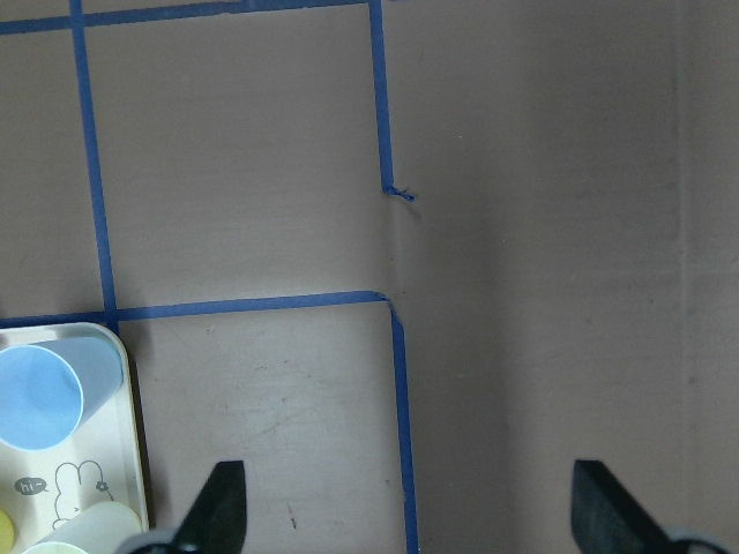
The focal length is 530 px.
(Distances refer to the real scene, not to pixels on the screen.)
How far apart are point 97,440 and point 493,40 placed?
47.2cm

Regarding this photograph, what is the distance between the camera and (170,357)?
1.489ft

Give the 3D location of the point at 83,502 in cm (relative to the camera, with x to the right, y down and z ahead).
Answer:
(-25.5, 19.9, 46.6)

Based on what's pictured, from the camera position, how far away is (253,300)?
0.448 metres

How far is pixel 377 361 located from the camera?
45.1cm

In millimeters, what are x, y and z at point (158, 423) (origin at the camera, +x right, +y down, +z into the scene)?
(-186, 126, 459)

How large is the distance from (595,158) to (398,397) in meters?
0.256

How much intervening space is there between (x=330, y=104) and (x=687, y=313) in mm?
343

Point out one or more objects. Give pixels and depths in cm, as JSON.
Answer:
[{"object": "blue cup", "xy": [42, 394], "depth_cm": 42.9}]

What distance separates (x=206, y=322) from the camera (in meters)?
0.450

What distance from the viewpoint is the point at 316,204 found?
0.440m

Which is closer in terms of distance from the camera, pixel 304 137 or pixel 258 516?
pixel 304 137

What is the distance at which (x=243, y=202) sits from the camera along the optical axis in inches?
17.35

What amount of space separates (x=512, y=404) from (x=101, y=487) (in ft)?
1.193

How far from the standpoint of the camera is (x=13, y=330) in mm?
451

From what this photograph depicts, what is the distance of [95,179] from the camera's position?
44.0cm

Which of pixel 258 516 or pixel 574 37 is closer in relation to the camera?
pixel 574 37
